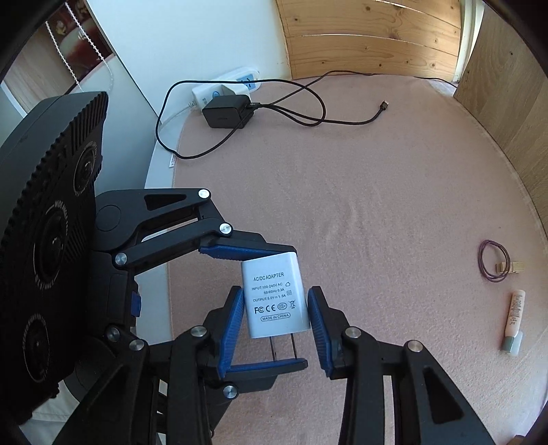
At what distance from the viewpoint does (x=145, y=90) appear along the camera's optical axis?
280mm

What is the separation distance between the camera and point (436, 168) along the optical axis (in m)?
0.20

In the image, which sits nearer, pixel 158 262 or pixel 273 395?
pixel 158 262

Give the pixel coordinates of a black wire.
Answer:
(323,120)

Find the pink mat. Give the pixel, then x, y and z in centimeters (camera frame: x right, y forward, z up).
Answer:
(376,205), at (10.4, 19.6, 3.3)

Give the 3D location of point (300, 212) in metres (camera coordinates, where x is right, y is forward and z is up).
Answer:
(0.026, 0.208, 0.024)

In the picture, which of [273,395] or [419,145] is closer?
[273,395]

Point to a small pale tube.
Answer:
[514,320]

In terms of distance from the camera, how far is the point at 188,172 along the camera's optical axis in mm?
266

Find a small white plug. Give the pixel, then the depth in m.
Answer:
(272, 294), 0.113 m

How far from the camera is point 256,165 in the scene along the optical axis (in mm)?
245

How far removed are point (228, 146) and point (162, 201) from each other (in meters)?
0.19

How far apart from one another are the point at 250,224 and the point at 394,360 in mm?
178

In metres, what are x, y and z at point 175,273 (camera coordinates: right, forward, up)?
(-0.107, 0.208, -0.039)

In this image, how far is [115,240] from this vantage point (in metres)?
0.09

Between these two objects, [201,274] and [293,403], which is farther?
[201,274]

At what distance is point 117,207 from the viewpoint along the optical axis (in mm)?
94

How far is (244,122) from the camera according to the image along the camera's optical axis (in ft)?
0.90

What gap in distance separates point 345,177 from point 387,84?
0.28 m

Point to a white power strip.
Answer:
(223, 85)

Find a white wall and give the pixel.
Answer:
[188, 38]

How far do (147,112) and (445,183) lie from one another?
52.9 centimetres

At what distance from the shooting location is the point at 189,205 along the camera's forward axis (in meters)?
0.12
